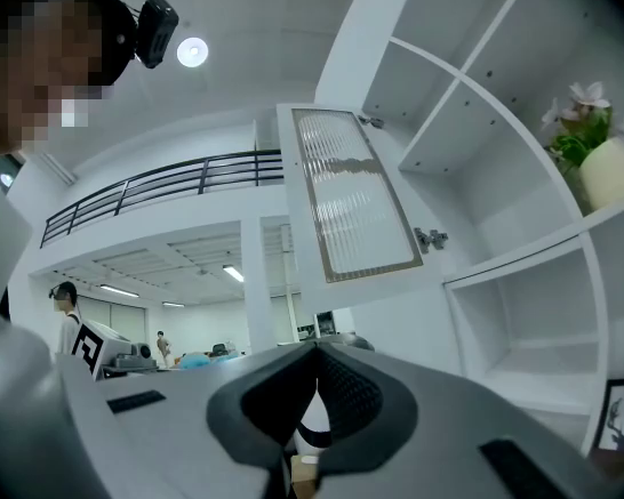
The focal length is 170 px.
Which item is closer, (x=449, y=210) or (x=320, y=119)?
(x=449, y=210)

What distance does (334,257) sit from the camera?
0.307 metres

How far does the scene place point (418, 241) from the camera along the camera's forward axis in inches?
13.35

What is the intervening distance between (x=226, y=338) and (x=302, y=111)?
17.542 feet

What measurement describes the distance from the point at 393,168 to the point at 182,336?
602.7 centimetres

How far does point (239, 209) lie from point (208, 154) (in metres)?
1.905

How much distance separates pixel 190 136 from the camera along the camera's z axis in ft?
9.429

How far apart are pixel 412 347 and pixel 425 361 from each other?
10.5 cm

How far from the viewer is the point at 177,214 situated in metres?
1.765

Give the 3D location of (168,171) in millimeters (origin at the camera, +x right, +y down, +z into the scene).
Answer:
(-2286, -1259, 2227)

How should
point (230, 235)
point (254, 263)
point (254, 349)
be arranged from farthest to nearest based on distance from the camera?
point (230, 235) → point (254, 263) → point (254, 349)

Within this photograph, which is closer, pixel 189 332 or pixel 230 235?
pixel 230 235

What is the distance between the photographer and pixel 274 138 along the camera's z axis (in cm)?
350.5

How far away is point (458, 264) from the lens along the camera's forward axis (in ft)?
1.104

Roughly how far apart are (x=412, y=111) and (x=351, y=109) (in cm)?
25.0

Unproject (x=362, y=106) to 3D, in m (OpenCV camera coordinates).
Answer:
(0.178, -0.524, 0.521)

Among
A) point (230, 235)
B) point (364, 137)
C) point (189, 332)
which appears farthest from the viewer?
point (189, 332)

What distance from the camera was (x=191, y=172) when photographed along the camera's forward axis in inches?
88.73

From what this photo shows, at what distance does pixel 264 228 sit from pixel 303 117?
1.936m

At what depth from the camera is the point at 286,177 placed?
1.212 feet

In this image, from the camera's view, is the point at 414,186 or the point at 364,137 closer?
the point at 414,186

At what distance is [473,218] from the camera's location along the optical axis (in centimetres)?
40.0

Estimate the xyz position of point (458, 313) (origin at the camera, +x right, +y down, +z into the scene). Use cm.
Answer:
(30.7, 13.1, 28.0)
